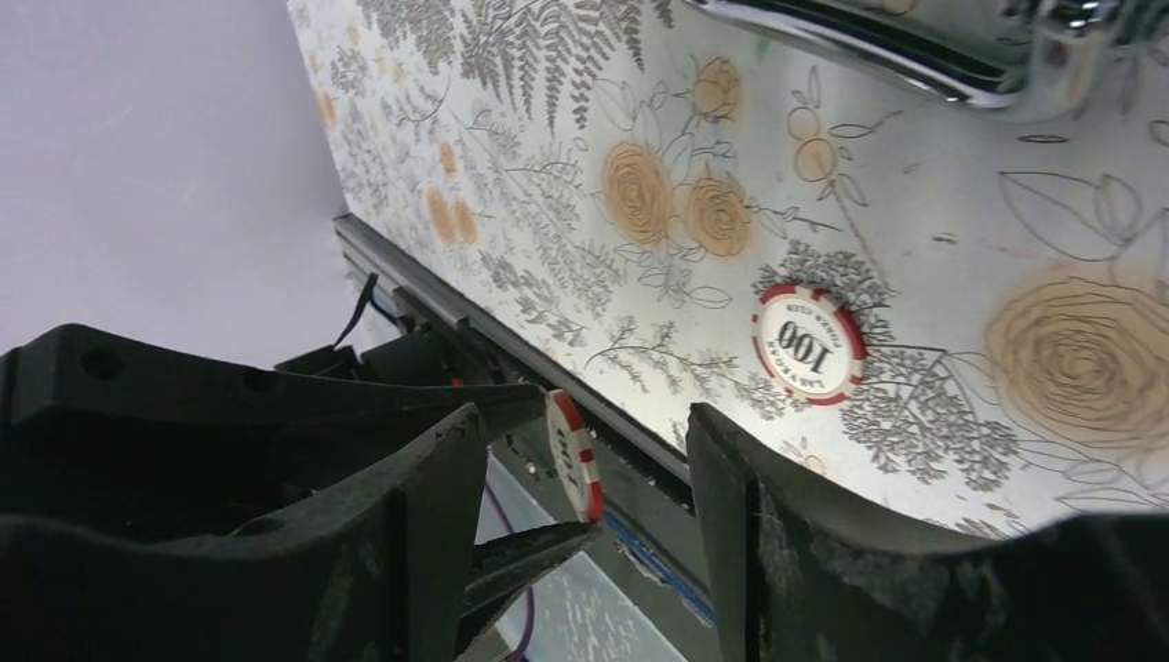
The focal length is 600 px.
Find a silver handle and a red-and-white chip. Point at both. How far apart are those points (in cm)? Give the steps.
Silver handle: at (1029, 93), depth ≈ 10.4 cm
Red-and-white chip: at (570, 440), depth ≈ 16.5 cm
Gap across the image ≈ 10.9 cm
Depth gap = 16.5 - 10.4 = 6.1 cm
Distance = √(gap across the image² + depth gap²) = √(10.9² + 6.1²) = 12.5 cm
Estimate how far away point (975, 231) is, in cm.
13.3
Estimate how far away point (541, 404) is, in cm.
18.5
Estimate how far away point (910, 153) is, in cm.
13.8
